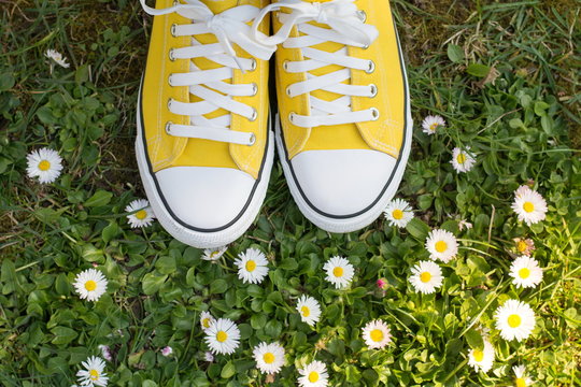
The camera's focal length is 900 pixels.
range to the white rubber sole near [189, 232]: 0.646 metres
range to the white rubber toe cap near [342, 178]: 0.642 metres
the white rubber sole near [189, 232] → the white rubber toe cap near [342, 178] length: 0.116 metres
the daisy near [514, 319] depth estimate: 0.673 metres
the surface at [557, 244] camera distance: 0.691 metres
the daisy near [514, 319] → the surface at [557, 244] length: 0.069 metres
